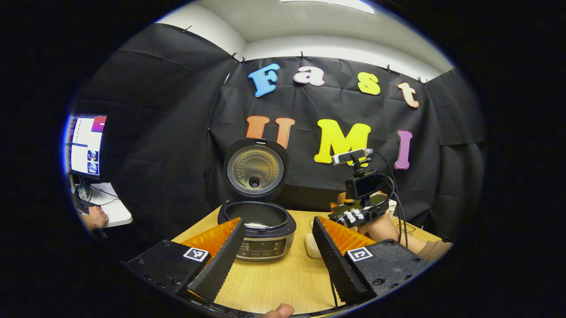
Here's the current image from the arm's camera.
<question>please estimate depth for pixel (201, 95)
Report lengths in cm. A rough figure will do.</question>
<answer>Around 75 centimeters</answer>
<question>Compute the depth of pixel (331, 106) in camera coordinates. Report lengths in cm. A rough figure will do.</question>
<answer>Around 75 centimeters</answer>
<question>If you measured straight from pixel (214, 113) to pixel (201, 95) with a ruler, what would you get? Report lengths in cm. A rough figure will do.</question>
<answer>Around 19 centimeters</answer>
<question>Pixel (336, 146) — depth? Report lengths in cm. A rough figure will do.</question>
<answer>Around 74 centimeters</answer>
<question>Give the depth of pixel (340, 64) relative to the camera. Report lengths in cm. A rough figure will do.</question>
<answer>Around 73 centimeters</answer>
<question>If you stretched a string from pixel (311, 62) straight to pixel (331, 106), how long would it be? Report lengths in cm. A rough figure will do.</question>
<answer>Around 48 centimeters</answer>
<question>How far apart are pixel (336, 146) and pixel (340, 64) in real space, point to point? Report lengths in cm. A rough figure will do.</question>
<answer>Around 72 centimeters</answer>
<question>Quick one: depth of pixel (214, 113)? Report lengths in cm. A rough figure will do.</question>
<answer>Around 85 centimeters</answer>
